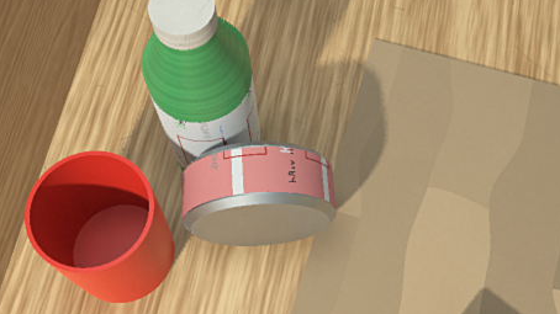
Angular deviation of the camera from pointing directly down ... 22 degrees
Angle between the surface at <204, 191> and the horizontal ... 40 degrees
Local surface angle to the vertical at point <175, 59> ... 24 degrees
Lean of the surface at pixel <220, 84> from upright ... 24 degrees
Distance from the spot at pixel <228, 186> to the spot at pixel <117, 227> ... 4.3 inches
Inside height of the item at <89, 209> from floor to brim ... 3.0 inches
